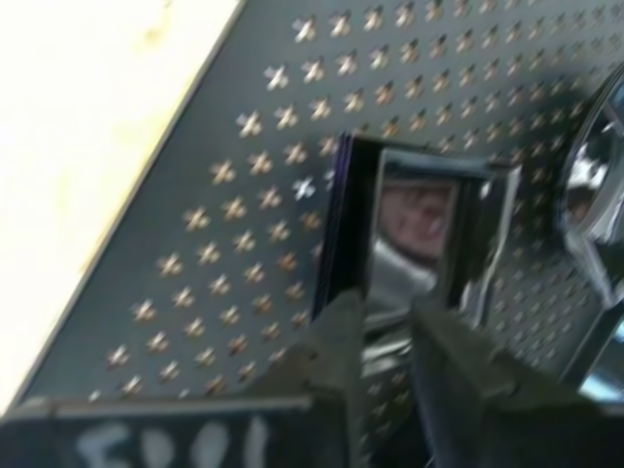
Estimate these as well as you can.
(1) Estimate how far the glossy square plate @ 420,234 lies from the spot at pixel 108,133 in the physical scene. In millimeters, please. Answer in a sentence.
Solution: The direct distance between the spot at pixel 108,133 and the glossy square plate @ 420,234 works out to 94 mm.
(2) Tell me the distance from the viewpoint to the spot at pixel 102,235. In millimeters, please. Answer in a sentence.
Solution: The estimated depth of the spot at pixel 102,235 from the camera is 119 mm.
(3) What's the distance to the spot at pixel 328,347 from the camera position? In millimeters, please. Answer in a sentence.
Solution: By my estimate, the spot at pixel 328,347 is 74 mm from the camera.
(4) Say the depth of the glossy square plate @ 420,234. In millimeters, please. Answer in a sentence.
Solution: In camera coordinates, the glossy square plate @ 420,234 has a depth of 135 mm.
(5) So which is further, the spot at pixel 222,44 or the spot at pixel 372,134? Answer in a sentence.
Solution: When the spot at pixel 222,44 and the spot at pixel 372,134 are compared by camera distance, the farther is the spot at pixel 372,134.
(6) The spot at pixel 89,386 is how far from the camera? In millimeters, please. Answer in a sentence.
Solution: In this image, the depth of the spot at pixel 89,386 is roughly 128 mm.
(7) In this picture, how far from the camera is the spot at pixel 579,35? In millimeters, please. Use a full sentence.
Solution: The distance between the camera and the spot at pixel 579,35 comes out to 157 mm.
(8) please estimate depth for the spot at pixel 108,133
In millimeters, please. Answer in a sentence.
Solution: In this image, the depth of the spot at pixel 108,133 is roughly 113 mm.
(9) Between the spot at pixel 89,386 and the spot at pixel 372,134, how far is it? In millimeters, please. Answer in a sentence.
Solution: The spot at pixel 372,134 and the spot at pixel 89,386 are 115 mm apart.
